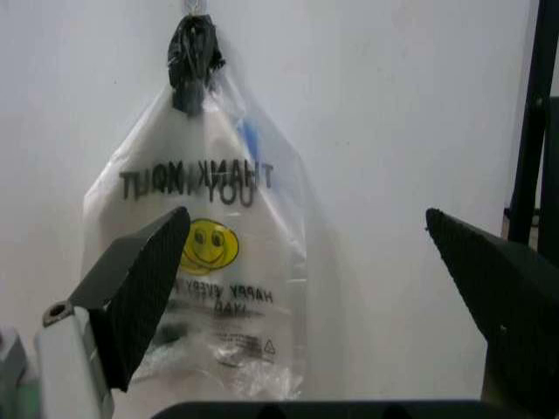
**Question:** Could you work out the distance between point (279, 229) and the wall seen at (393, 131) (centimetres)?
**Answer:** about 21.6 cm

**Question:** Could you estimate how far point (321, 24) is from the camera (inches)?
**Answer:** about 16.7 in

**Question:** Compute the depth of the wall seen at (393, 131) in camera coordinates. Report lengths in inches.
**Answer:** about 17.5 in

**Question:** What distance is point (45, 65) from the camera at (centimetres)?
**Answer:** about 43.4 cm

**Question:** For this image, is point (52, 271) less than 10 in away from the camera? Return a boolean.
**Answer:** false

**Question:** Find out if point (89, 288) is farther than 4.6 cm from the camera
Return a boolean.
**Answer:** true

